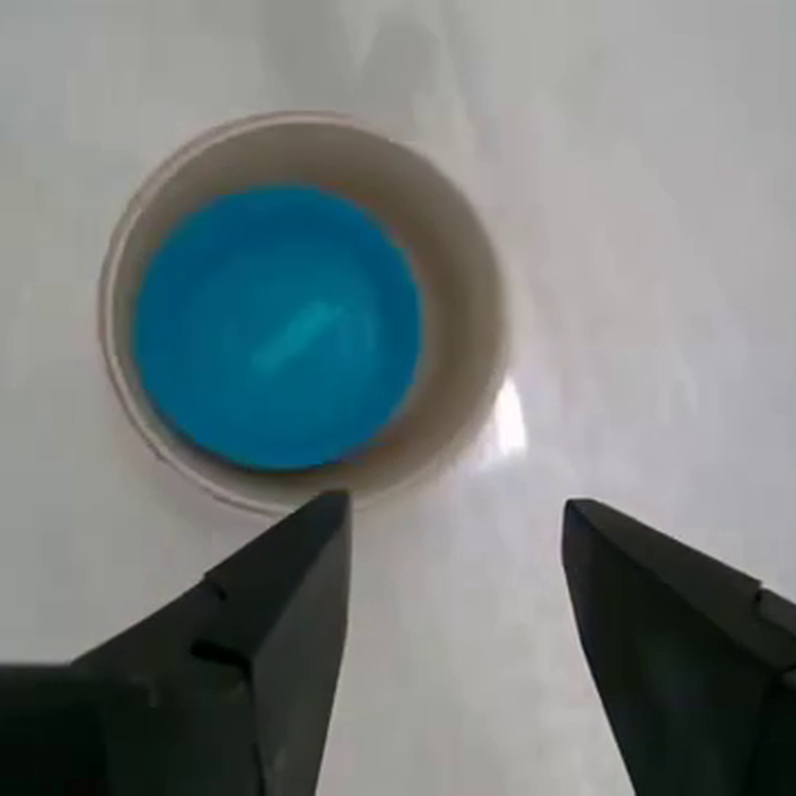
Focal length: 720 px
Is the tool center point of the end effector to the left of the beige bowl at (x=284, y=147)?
no
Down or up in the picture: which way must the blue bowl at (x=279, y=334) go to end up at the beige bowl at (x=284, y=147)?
up
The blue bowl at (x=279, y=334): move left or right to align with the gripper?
right
